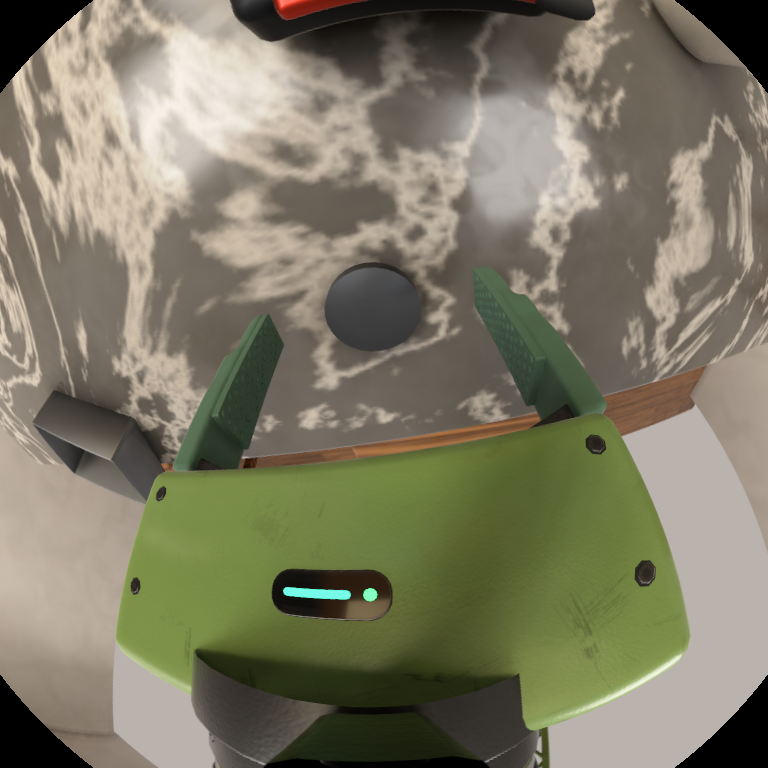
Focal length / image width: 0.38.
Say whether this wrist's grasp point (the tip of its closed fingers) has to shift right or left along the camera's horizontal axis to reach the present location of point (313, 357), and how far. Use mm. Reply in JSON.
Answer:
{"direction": "left", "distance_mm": 42}

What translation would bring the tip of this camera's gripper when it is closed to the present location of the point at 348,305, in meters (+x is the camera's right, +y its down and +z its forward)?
(-0.013, -0.005, 0.014)

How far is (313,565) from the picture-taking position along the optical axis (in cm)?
3.8

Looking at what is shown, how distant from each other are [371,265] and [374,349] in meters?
0.054

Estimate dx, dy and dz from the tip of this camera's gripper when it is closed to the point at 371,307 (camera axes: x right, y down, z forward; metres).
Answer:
(0.000, -0.004, 0.015)

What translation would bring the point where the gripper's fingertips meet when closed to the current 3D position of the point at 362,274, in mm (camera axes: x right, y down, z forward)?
(-5, -19, 5)

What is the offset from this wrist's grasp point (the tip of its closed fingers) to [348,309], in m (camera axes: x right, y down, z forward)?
(-0.013, -0.003, 0.016)

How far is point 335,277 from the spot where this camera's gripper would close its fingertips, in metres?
0.034

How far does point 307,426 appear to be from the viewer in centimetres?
24.8

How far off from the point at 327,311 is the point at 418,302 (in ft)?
0.171

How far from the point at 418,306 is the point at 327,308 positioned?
0.170 ft

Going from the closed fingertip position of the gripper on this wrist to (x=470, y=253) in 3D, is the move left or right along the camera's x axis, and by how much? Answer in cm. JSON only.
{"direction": "right", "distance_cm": 5.5}

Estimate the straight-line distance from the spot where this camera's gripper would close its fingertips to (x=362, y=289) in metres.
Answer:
0.015

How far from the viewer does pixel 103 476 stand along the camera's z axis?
0.268 meters

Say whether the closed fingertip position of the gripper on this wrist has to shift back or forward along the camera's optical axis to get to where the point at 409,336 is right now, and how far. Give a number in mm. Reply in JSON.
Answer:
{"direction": "forward", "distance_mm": 34}

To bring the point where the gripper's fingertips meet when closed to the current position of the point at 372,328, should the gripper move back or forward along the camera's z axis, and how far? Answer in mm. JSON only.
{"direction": "forward", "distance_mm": 25}

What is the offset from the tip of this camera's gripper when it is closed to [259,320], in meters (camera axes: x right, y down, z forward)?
(-0.057, 0.006, -0.005)

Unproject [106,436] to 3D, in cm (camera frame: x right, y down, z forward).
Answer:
(-29.9, 5.7, 20.8)

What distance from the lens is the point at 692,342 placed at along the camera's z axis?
185 mm

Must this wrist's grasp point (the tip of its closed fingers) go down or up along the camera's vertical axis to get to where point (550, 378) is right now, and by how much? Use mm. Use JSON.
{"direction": "down", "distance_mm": 37}
